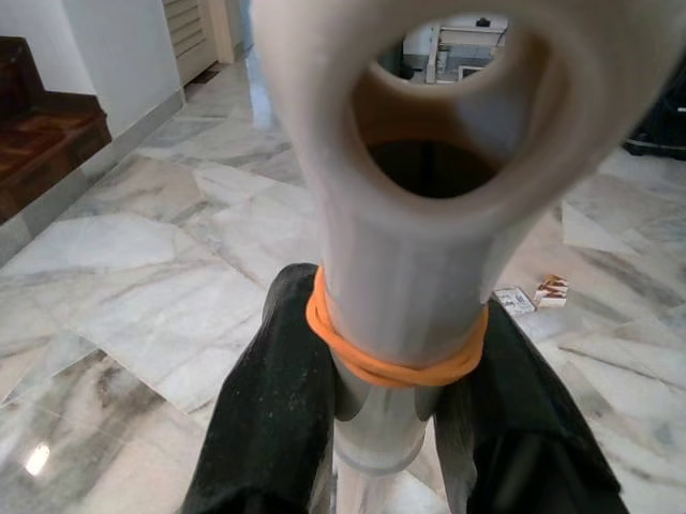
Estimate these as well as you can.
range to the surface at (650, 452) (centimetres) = 82
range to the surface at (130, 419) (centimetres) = 86
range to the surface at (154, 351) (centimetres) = 99
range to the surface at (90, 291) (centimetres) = 114
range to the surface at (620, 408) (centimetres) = 89
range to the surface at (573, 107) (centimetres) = 5
